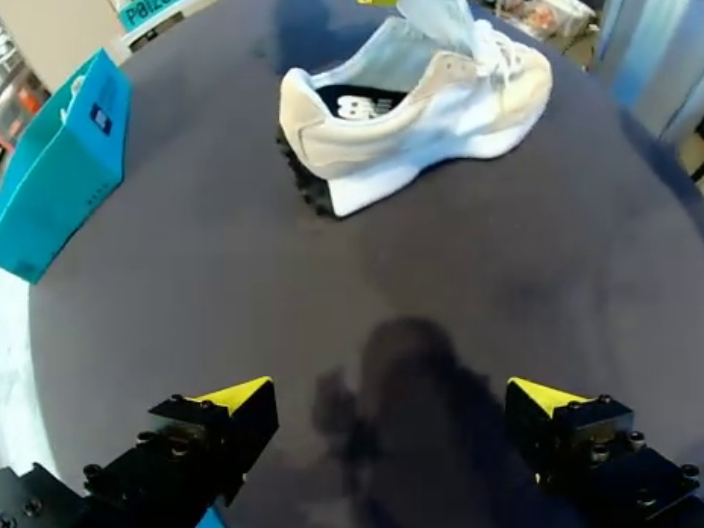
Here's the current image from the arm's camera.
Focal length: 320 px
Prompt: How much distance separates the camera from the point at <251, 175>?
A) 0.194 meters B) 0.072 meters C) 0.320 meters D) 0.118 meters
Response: C) 0.320 meters

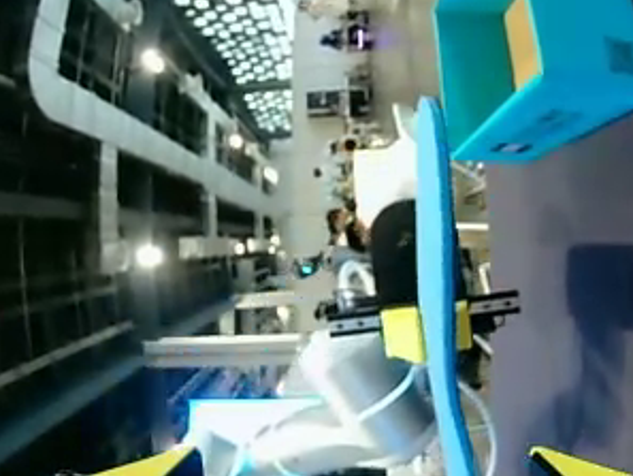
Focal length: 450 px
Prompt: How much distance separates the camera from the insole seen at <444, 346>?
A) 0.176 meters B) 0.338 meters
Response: A) 0.176 meters

